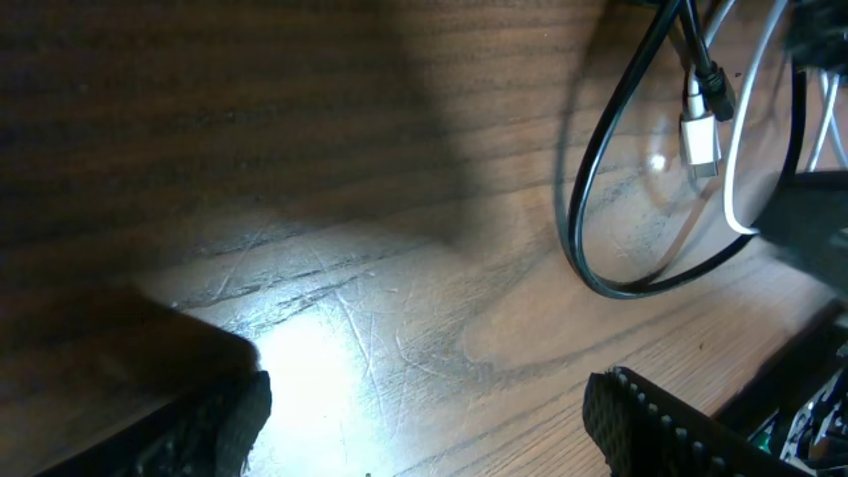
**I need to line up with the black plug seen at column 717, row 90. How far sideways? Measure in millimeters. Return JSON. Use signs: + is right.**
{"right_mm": 96}

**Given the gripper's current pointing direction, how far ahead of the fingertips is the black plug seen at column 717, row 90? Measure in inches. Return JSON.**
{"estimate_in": 3.0}

